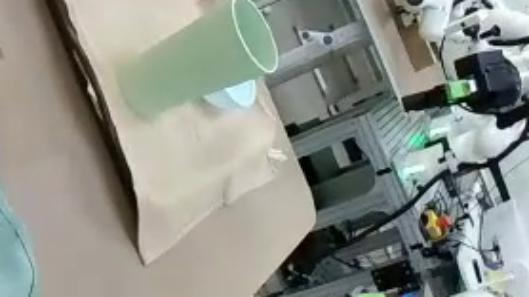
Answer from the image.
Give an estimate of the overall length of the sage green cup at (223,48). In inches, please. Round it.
Maybe 7 inches.

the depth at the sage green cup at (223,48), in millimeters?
I'd say 693 millimeters.

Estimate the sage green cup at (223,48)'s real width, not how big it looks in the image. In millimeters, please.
Approximately 75 millimeters.

